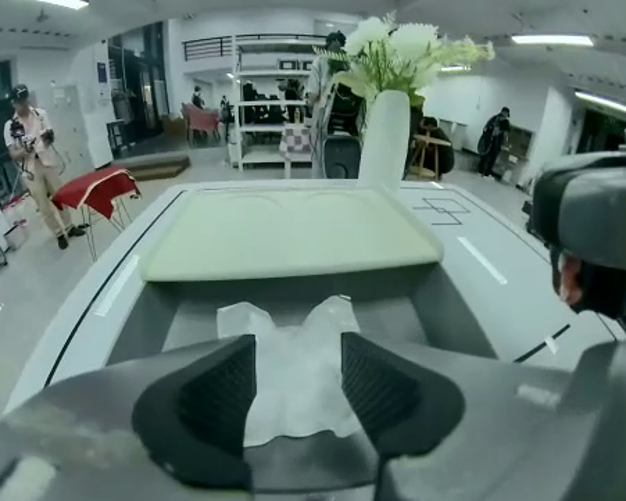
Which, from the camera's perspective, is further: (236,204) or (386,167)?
(386,167)

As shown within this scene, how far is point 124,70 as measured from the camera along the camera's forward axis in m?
2.539

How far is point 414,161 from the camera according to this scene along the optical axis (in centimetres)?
256.9

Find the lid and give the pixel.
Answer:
(290, 232)

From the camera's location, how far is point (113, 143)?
2871 millimetres

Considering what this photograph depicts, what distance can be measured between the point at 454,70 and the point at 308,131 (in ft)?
17.031

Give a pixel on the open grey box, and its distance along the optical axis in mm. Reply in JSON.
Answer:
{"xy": [464, 312], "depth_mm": 140}

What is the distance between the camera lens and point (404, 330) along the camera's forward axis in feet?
0.603

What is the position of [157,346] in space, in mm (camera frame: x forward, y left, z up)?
(138, 124, -82)

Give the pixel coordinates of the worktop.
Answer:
[497, 272]

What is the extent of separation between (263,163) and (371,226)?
3.355 meters

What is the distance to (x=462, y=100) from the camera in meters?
3.764

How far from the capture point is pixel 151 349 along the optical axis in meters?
0.130

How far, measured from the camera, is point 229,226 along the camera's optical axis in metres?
0.168

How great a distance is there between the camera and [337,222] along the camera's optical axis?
0.186m

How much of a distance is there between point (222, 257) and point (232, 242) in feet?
0.058

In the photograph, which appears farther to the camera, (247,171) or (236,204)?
(247,171)

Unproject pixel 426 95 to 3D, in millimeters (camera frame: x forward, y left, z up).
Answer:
(4338, -3108, 4005)

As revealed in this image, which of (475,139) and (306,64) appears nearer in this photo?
(306,64)

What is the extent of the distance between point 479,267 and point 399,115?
249 millimetres
